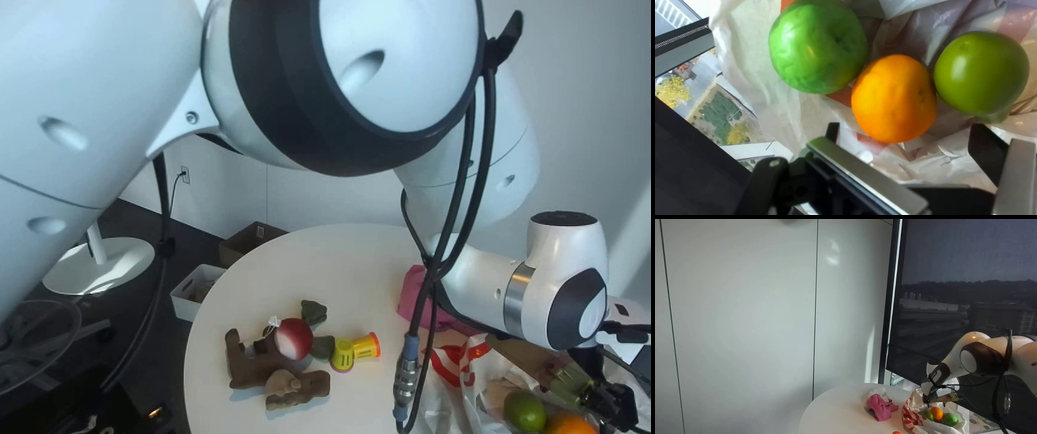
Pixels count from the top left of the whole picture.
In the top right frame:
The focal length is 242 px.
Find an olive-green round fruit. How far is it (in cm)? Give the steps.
Position in the image: (980, 73)
Edges: (943, 50), (1018, 97)
Span in the image = √((1018 − 943)² + (97 − 50)²) = 89 px
Real span ≈ 5.9 cm
Distance = focal length × real span ÷ span in the image = 242 × 5.9 ÷ 89 = 16.0 cm
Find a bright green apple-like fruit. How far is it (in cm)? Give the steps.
Position in the image: (817, 43)
Edges: (783, 11), (852, 80)
Span in the image = √((852 − 783)² + (80 − 11)²) = 98 px
Real span ≈ 6.6 cm
Distance = focal length × real span ÷ span in the image = 242 × 6.6 ÷ 98 = 16.3 cm
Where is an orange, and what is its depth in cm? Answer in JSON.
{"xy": [894, 99], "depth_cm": 16.4}
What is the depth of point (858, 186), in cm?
8.4
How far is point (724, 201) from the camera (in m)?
0.718
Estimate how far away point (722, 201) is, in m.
0.714
